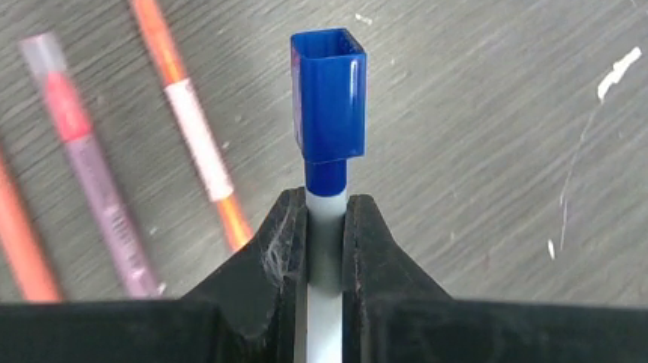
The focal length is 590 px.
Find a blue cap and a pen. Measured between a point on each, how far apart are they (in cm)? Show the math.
Blue cap: pixel (327, 56), depth ~ 11.3 cm
Pen: pixel (5, 210), depth ~ 21.3 cm
Offset in the image plane ~ 12.5 cm
Depth offset = 21.3 - 11.3 = 10.0 cm
Straight-line distance = sqrt(offset in the image plane**2 + depth offset**2) = sqrt(12.5**2 + 10.0**2) = 16.0 cm
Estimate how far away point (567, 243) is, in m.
0.287
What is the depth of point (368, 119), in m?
0.254
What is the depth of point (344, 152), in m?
0.113
